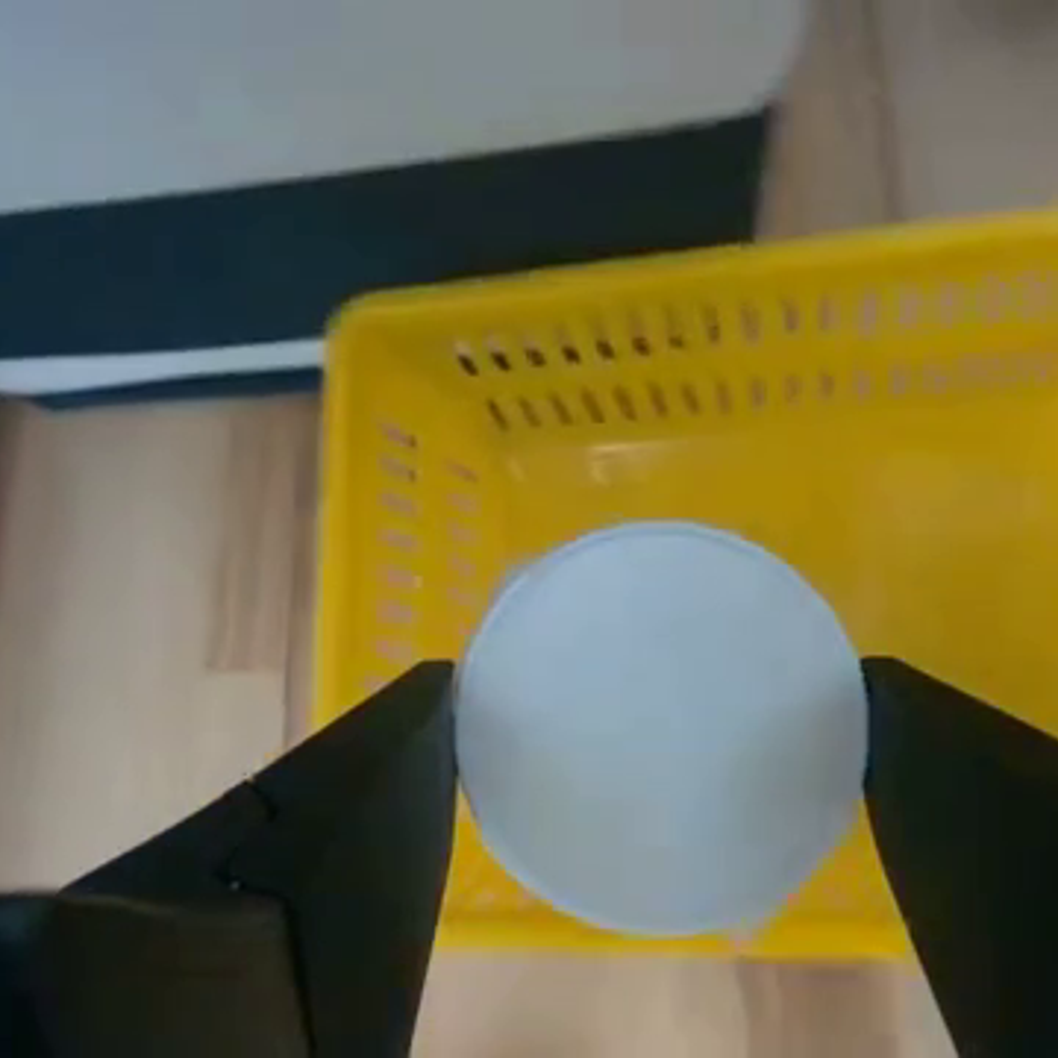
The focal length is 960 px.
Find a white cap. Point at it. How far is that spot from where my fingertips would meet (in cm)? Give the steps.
Where the fingertips would meet: at (672, 705), depth ≈ 11.0 cm
White cap: at (659, 730), depth ≈ 10.3 cm
Forward = object depth - fingertip depth = 10.3 - 11.0 = -0.7 cm
Right of the fingertips ≈ -0.2 cm
Down from the fingertips ≈ 0.2 cm
Distance = sqrt(forward^2 + right^2 + down^2) = sqrt((-0.7)^2 + (-0.2)^2 + 0.2^2) = 0.8 cm
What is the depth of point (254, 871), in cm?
6.1
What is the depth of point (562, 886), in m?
0.103
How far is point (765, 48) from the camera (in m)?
0.127
